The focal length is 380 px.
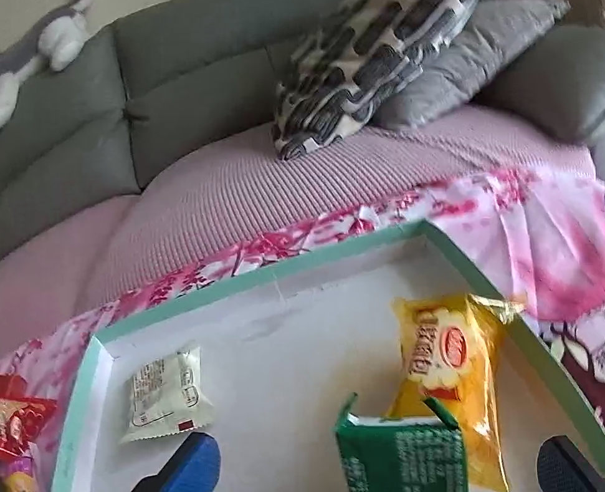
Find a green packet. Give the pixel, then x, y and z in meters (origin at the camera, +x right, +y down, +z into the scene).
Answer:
[405,488], at (0.031, 0.077, 0.102)

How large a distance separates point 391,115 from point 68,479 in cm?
55.6

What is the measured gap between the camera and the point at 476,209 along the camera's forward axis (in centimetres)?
32.9

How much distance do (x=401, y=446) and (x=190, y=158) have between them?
32.80 inches

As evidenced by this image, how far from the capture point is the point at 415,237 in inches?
11.33

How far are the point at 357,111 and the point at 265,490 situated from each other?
0.488m

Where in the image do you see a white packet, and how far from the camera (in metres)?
[162,397], 0.212 metres

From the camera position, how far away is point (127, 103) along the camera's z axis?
37.23 inches

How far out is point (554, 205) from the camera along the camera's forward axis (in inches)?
11.91

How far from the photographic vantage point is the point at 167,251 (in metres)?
0.453

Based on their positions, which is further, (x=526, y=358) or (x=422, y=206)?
(x=422, y=206)

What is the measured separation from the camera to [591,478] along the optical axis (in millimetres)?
58

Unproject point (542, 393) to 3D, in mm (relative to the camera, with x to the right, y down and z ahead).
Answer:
(117, 70, 151)

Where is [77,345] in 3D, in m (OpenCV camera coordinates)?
(-0.242, 0.088, 0.346)

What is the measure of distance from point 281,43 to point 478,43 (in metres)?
0.559

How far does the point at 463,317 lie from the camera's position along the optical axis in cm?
16.2

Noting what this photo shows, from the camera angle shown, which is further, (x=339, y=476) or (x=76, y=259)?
(x=76, y=259)

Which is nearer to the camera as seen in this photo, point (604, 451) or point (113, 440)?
point (604, 451)

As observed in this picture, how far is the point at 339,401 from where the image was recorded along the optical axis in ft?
0.655

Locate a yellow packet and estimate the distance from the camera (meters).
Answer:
(449, 375), 0.140 meters
